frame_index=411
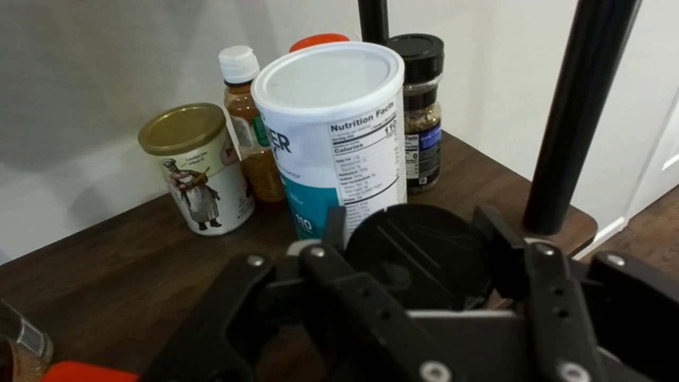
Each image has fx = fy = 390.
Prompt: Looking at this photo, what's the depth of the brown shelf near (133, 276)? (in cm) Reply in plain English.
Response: 33.9 cm or so.

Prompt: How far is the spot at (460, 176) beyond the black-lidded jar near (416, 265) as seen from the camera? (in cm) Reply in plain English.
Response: 23.4 cm behind.

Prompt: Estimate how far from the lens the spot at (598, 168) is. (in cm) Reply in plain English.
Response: Around 128.9 cm.

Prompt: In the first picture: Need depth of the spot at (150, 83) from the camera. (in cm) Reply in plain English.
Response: I'd say 46.0 cm.

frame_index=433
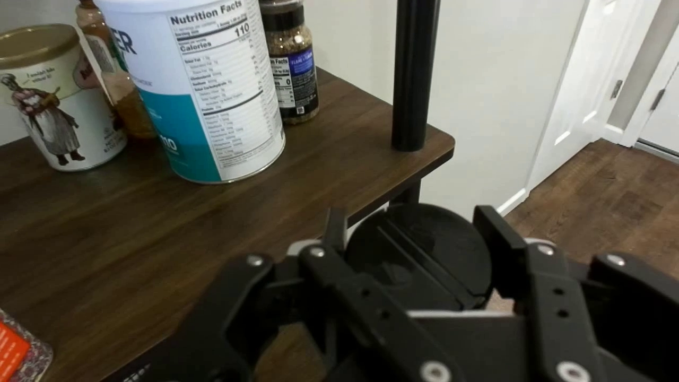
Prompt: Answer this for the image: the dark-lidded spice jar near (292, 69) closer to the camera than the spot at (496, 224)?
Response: No

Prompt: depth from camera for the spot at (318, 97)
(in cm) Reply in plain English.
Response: 38.0 cm, roughly.

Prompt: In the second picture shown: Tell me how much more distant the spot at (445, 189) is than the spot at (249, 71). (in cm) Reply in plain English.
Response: Close to 106.1 cm.

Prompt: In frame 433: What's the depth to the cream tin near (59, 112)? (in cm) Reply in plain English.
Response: Close to 30.0 cm.

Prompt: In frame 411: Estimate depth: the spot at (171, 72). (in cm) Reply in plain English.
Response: Roughly 46.5 cm.

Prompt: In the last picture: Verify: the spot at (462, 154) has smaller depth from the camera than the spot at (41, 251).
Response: No

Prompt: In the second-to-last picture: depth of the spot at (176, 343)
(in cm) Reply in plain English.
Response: It's roughly 8.5 cm from the lens.

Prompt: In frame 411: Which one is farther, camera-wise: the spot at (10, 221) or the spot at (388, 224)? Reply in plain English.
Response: It's the spot at (10, 221).

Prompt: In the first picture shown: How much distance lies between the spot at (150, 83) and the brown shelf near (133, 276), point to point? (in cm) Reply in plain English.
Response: 24.0 cm

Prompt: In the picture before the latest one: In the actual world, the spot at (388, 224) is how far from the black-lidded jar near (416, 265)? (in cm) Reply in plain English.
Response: Around 2.2 cm, point to point.

